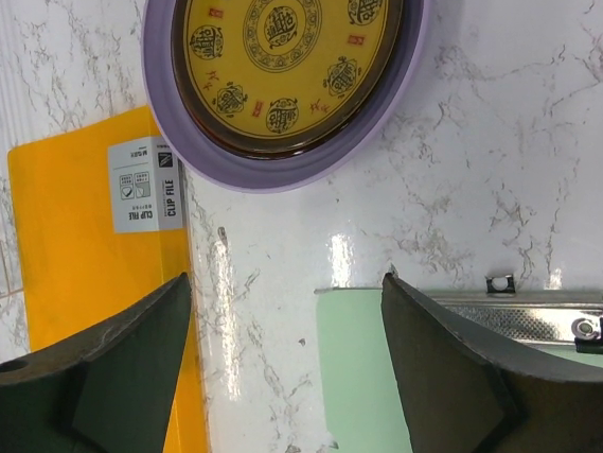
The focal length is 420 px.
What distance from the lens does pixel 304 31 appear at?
0.805ft

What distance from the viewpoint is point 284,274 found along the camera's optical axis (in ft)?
0.93

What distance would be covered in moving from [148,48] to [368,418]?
291 mm

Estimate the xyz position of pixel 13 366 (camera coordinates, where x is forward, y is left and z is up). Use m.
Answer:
(0.074, 0.053, -0.026)

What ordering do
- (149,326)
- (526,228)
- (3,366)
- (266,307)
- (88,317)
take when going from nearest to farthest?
1. (3,366)
2. (149,326)
3. (526,228)
4. (266,307)
5. (88,317)

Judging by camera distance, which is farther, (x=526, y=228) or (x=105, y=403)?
(x=526, y=228)

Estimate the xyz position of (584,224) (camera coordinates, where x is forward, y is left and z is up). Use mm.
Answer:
(204, -138, 1)

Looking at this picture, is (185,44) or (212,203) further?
(212,203)

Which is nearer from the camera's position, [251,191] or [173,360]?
[173,360]

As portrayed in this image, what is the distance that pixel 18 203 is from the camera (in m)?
0.42

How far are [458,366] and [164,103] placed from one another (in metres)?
0.27

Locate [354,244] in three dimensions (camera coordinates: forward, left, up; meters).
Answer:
(0.259, -0.033, -0.011)

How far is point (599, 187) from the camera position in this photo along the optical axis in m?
0.20

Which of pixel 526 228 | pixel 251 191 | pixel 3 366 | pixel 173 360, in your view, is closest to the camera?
pixel 3 366

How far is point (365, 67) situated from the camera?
226 millimetres

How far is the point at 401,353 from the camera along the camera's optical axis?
12.4 centimetres

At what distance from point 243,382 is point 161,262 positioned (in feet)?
0.36

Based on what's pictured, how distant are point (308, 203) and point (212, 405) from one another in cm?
18.2

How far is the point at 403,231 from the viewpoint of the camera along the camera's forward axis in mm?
245

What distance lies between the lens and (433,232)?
9.33 inches

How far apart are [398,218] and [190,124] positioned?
6.15 inches

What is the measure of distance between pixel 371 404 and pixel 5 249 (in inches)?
16.70

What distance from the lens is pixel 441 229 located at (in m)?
0.23
